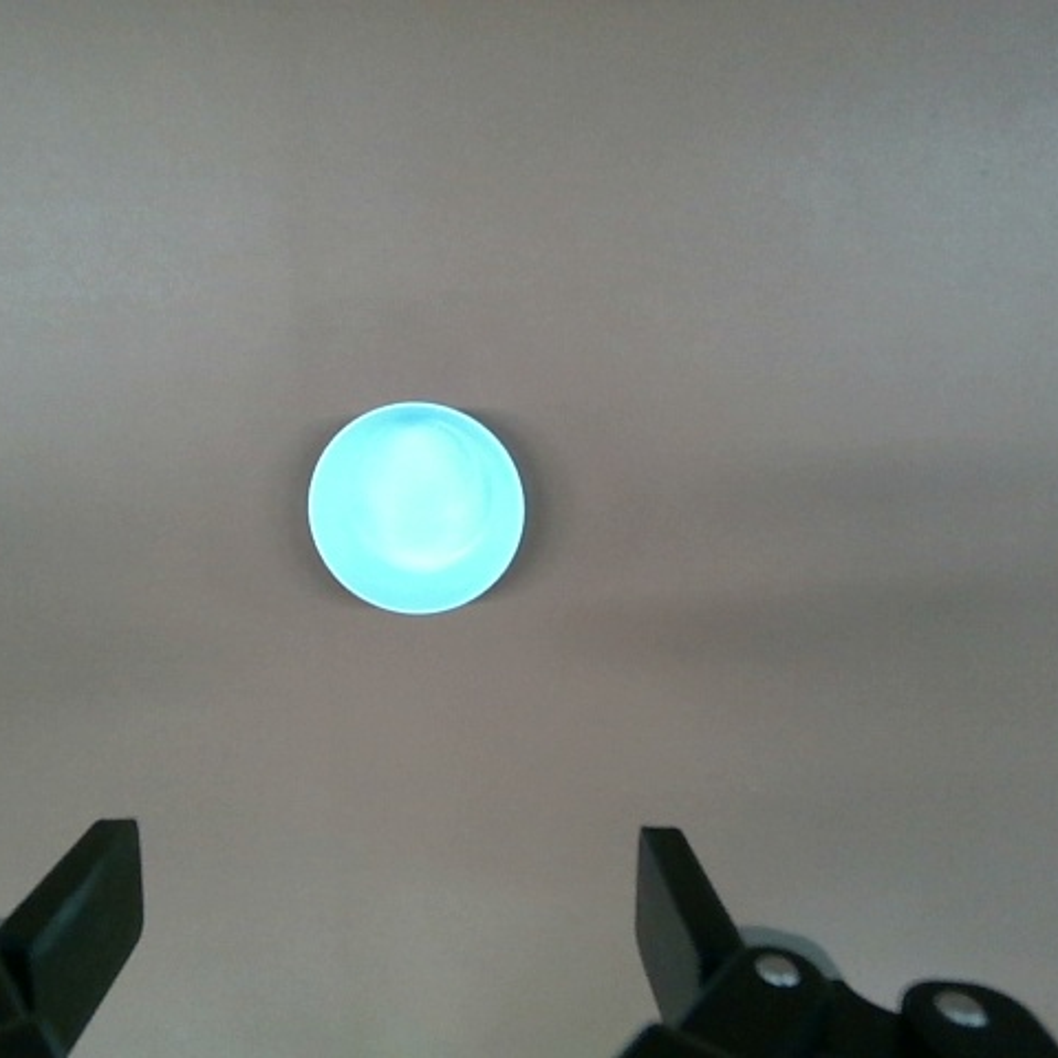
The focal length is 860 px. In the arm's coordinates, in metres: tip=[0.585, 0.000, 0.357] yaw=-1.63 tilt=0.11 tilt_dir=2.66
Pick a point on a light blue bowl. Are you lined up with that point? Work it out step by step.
Light blue bowl: at (415, 486)
Spot straight below the gripper: (454, 505)
Gap right in the picture ≈ -0.023 m
Gap up in the picture ≈ 0.013 m
Picture right, in the arm's axes = (cos(yaw), sin(yaw)) = (cos(-1.63), sin(-1.63)) = (-0.059, -0.998)
Picture up, in the arm's axes = (-sin(yaw), cos(yaw)) = (0.998, -0.059)
Move = gap right × picture right + gap up × picture up = -0.023 × (-0.059, -0.998) + 0.013 × (0.998, -0.059) = (0.014, 0.022) m
New position = tip + move = (0.585, 0.000) + (0.014, 0.022) = (0.599, 0.022) m
Length of the move = √(0.014² + 0.022²) = 0.026 m
Lined up (within 0.02 m)? 0.026 ≥ 0.02, so no
